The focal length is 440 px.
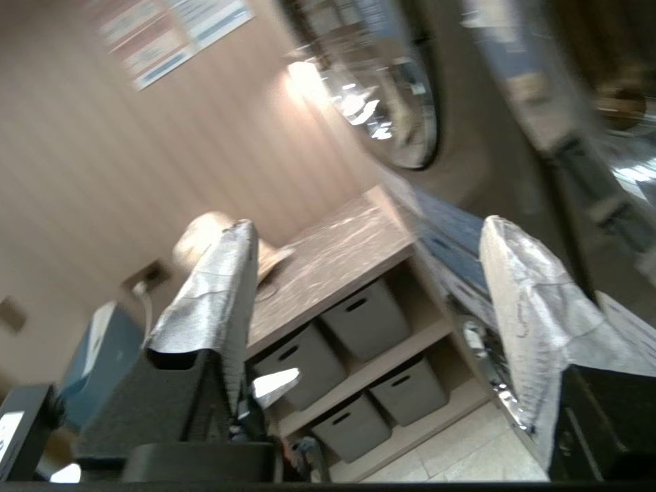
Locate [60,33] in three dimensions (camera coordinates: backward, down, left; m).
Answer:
(-1.391, -0.669, 0.843)

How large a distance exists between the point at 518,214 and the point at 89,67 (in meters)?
1.479

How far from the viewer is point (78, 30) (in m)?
1.395

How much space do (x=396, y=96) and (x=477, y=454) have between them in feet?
4.949

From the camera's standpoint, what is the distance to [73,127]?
4.920ft

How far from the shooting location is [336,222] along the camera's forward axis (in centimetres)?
175.5

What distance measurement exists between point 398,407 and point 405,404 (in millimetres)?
30

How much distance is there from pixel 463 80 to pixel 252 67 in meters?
1.258

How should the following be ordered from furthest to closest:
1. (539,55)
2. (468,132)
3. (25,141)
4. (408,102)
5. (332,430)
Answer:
(332,430) > (25,141) > (408,102) > (468,132) > (539,55)

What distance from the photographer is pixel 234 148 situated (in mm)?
1645

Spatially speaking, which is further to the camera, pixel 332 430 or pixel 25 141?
pixel 332 430

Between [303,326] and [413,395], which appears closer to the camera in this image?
[303,326]

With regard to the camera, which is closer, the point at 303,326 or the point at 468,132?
the point at 468,132

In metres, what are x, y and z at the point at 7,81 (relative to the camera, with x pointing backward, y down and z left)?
(-1.409, -0.525, 1.022)

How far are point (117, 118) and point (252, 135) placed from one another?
1.510ft

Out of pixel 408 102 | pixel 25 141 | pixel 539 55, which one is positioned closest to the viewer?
pixel 539 55

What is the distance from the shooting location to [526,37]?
1.025 ft

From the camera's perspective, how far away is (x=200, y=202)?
66.74 inches

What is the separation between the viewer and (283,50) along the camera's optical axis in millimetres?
1521

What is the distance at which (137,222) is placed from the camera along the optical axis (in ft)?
5.484

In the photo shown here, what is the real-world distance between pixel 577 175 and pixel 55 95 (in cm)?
162.2

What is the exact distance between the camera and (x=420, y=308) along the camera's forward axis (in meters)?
1.704

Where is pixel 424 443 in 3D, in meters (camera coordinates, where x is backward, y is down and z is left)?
(-1.769, 0.801, -0.390)
